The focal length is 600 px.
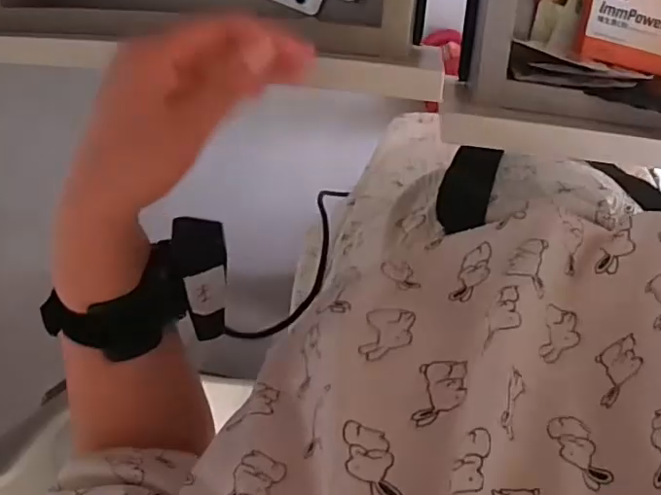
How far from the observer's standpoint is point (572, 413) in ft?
0.696

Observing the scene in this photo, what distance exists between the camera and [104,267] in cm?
27.7

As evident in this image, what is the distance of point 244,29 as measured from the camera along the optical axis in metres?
0.250

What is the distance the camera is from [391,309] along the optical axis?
10.52 inches

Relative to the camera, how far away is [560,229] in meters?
0.269

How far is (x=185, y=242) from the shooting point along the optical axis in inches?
12.42

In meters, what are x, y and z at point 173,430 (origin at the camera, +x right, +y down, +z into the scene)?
(-0.091, 0.105, 0.321)

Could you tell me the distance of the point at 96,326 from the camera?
0.295m

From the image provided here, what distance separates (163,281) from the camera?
0.308 meters

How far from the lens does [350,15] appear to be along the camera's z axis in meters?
0.420
